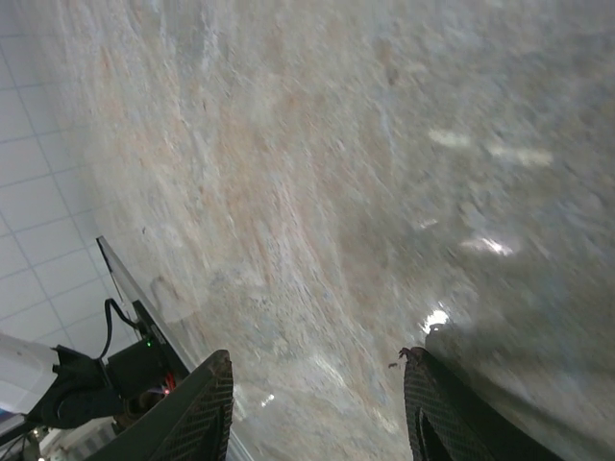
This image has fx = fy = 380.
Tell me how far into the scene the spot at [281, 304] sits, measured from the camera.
0.153 m
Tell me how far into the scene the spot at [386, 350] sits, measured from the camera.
0.106 m
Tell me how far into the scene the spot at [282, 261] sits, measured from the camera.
0.137 m
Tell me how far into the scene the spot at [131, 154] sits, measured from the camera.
0.256 m
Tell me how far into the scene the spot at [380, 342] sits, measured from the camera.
0.107 m
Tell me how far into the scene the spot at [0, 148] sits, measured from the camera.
0.565 m
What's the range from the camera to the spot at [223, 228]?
0.170 m
